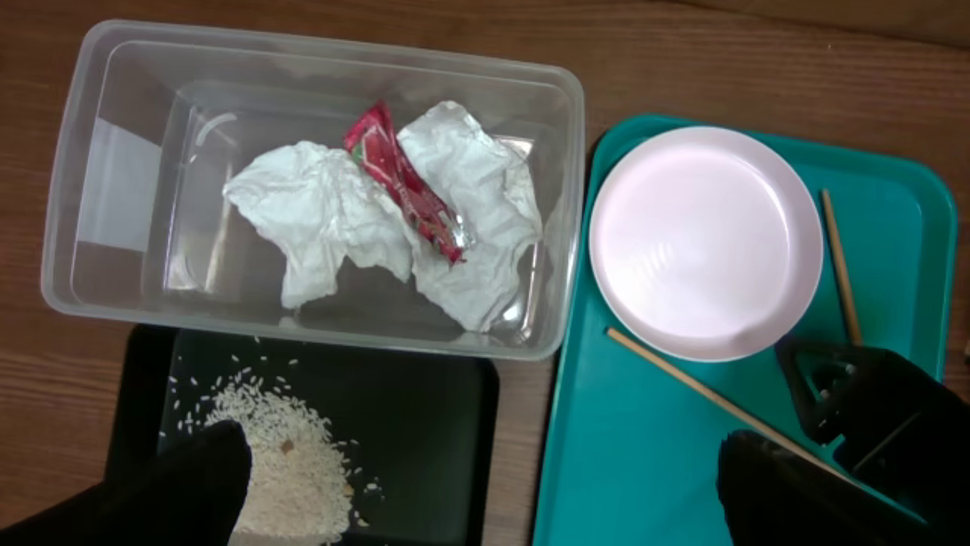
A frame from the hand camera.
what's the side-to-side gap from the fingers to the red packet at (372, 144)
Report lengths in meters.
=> left 0.085 m
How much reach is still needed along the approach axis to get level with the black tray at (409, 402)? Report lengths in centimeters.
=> 23.7 cm
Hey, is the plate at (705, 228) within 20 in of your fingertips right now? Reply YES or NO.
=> YES
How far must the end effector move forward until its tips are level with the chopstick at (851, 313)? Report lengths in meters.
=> 0.279 m
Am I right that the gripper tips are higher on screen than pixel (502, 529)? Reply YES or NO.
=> YES
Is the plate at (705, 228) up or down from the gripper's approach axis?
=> down
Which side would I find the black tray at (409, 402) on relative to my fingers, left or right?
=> left
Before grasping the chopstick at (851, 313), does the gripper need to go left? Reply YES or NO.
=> NO
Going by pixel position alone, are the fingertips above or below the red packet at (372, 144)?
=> below
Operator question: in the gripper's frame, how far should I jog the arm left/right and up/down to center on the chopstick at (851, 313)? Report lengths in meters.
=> right 0.302 m and down 0.134 m
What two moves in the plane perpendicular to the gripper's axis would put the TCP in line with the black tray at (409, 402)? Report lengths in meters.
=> left 0.061 m and down 0.192 m
